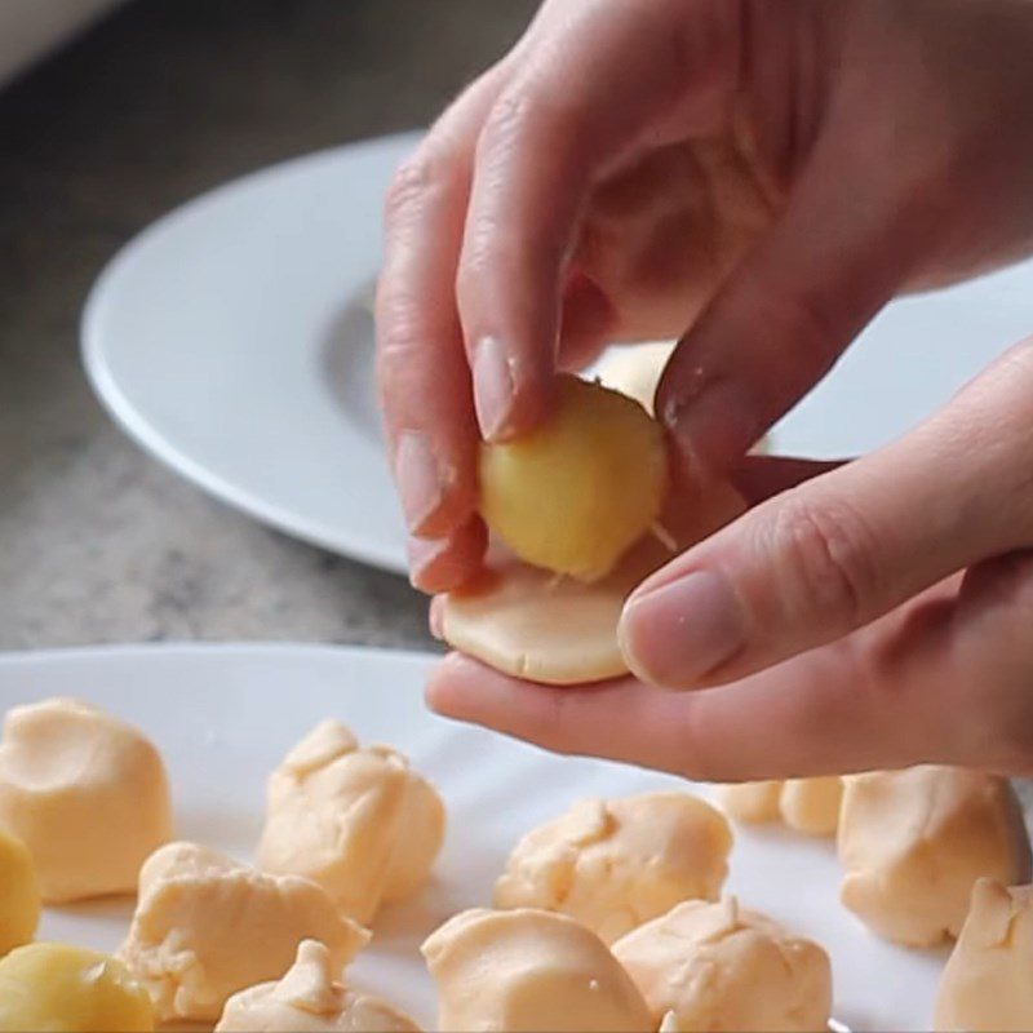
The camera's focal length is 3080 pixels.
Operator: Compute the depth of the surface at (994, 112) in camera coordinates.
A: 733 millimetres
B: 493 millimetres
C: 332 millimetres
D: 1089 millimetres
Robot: B
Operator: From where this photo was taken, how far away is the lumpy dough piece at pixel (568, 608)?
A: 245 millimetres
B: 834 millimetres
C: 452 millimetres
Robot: C
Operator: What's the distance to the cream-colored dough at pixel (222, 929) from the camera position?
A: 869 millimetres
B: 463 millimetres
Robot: B
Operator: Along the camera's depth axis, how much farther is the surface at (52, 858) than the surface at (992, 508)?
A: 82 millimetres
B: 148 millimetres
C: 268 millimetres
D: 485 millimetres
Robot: A
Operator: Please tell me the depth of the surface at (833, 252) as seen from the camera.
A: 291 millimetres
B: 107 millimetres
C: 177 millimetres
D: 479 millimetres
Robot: D
